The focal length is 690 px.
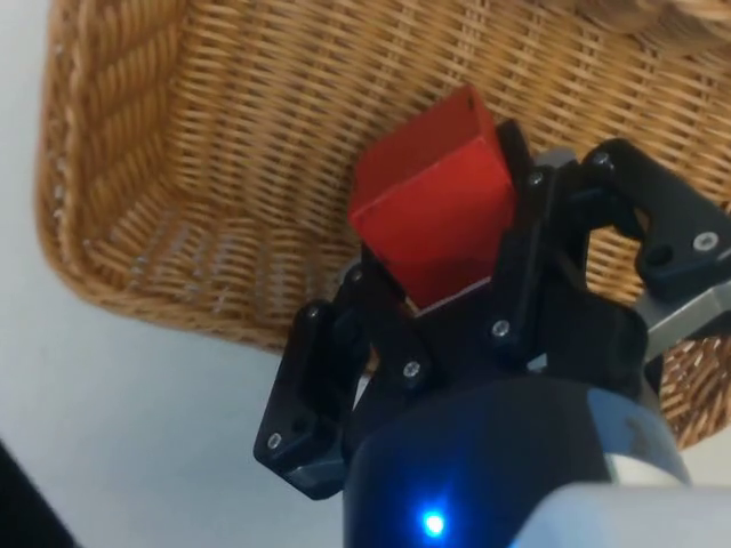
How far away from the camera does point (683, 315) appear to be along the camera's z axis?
0.149 m

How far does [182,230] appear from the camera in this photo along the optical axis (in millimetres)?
298

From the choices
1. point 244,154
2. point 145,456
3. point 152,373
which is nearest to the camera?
point 244,154

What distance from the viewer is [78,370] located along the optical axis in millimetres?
392

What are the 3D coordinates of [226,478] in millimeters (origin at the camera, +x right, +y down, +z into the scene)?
(-90, 123, 444)

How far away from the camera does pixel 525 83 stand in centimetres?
27.6

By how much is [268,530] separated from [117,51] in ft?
1.123

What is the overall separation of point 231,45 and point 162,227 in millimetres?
80

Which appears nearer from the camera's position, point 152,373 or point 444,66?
point 444,66

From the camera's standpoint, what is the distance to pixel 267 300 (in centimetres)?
29.3

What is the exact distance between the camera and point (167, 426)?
1.368 ft

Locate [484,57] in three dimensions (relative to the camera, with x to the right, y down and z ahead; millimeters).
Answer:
(45, -88, 270)

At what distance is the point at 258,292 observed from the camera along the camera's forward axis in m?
0.293

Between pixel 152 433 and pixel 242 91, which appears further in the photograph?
pixel 152 433

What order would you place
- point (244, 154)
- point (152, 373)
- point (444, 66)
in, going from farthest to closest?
point (152, 373), point (244, 154), point (444, 66)

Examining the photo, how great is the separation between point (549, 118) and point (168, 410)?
0.268m

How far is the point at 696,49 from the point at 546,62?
0.053 meters

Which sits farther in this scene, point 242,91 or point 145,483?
point 145,483

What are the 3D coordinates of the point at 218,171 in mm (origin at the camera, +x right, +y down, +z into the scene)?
(-64, -49, 300)

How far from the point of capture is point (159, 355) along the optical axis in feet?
1.259

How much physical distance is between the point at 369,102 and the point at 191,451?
255 mm

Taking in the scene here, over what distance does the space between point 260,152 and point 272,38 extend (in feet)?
0.155

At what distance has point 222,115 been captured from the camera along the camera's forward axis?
285mm
